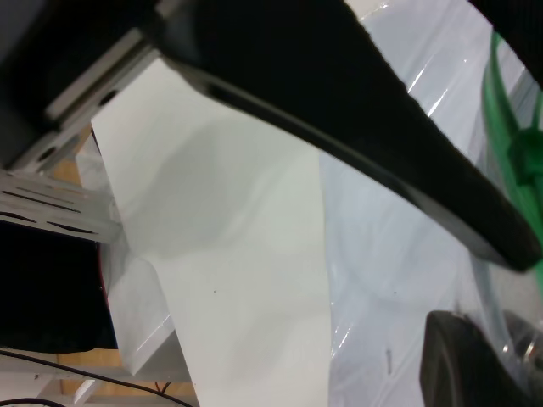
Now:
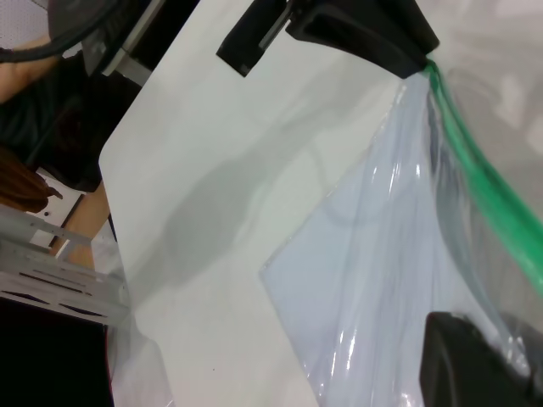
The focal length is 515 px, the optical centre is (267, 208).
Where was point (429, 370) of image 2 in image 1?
on the gripper
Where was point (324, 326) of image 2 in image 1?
[336, 247]
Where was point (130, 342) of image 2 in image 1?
[123, 258]
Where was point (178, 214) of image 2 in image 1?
[166, 125]
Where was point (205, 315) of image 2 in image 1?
[202, 235]
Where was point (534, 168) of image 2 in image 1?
out of view
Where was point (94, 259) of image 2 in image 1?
[80, 176]
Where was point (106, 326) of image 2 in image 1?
[98, 244]
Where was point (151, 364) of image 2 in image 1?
[146, 279]
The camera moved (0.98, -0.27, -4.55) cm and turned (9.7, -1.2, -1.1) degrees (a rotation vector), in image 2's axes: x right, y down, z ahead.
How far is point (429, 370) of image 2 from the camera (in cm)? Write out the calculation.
In image 1: it moves with the camera, so can't triangulate
Estimated depth ~ 11.4 cm
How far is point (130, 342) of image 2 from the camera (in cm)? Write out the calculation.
In image 1: (123, 258)
Lens distortion: small
Corrected for the turn = (123, 258) rotated by (-9.7, 1.2, 1.1) degrees = (129, 345)
Parallax in y = 345 - 342 = 3 px, too small to triangulate
Estimated depth ~ 120.4 cm
